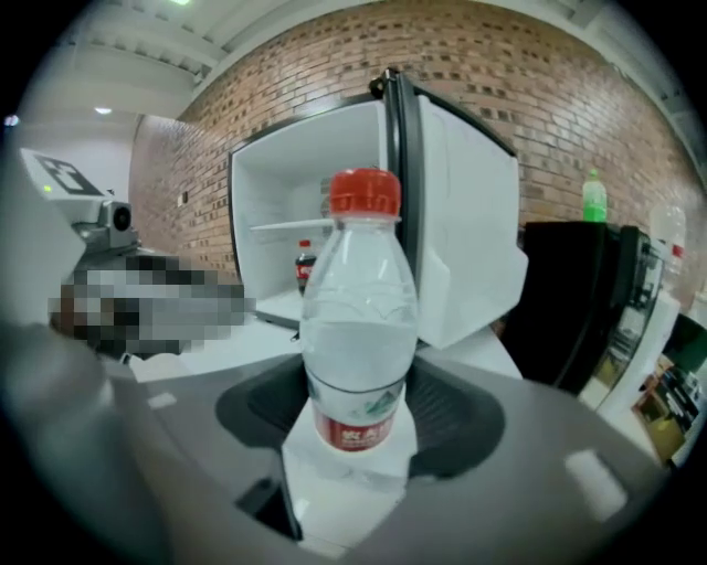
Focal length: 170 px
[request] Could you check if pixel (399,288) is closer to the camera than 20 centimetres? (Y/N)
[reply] Y.
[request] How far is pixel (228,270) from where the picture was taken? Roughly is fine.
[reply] 99 centimetres.
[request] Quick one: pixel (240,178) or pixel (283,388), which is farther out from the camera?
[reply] Pixel (240,178).
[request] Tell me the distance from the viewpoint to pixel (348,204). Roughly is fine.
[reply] 6 centimetres.
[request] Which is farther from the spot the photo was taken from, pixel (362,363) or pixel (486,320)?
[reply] Pixel (486,320).
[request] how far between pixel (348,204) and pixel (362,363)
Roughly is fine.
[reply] 6 centimetres.
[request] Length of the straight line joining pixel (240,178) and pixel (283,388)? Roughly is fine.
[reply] 49 centimetres.
